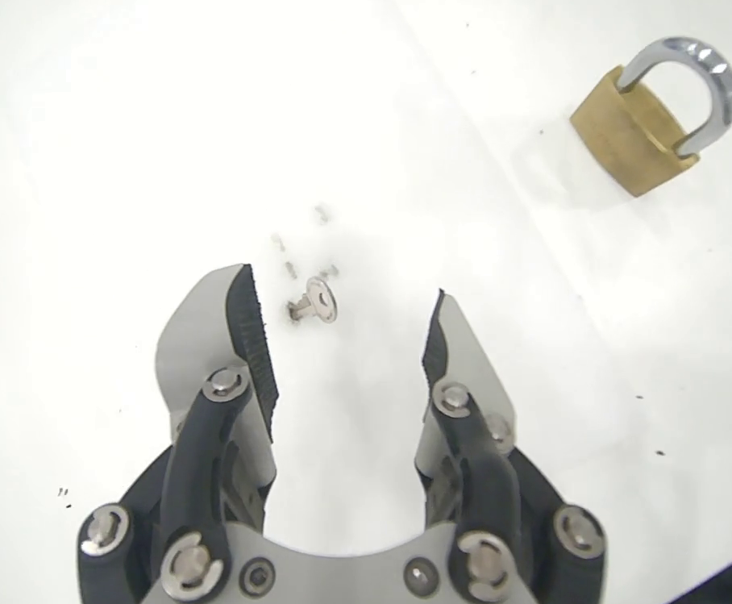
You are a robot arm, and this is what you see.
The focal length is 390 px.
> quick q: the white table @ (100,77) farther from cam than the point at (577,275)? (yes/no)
yes
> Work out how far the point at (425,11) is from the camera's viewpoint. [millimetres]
I'd say 175 millimetres.
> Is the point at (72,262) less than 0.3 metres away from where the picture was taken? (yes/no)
yes
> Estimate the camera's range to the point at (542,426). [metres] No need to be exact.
0.16 metres from the camera.
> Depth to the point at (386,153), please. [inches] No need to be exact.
I'd estimate 7 inches.
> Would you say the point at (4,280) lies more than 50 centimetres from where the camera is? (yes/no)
no
